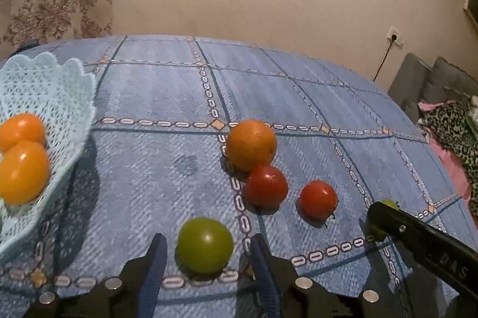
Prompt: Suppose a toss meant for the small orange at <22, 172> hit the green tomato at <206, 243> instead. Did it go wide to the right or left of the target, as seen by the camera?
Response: right

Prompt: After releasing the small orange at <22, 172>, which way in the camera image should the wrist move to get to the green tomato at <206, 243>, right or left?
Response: right

